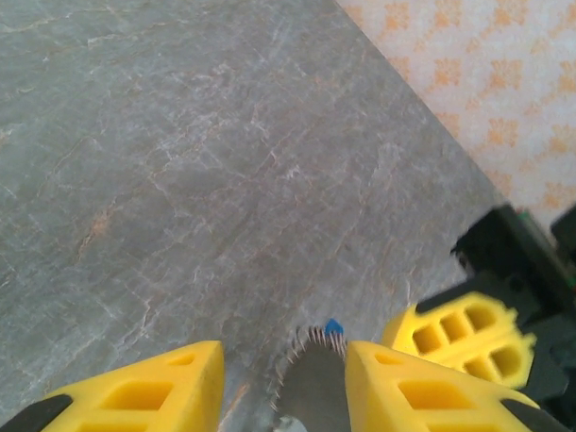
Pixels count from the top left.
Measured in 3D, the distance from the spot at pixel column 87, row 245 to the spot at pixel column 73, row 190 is five centimetres.
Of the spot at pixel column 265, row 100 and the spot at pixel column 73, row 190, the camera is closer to the spot at pixel column 73, row 190.
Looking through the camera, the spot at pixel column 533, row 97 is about sixty centimetres away.
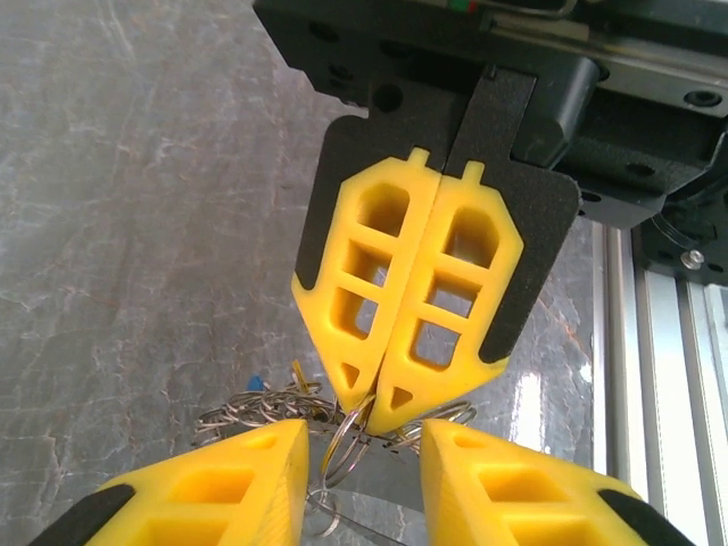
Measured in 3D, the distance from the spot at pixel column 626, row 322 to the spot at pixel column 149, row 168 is thirty-five centimetres.
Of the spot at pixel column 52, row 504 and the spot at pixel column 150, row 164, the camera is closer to the spot at pixel column 52, row 504.
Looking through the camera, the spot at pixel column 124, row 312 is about twenty-seven centimetres away.
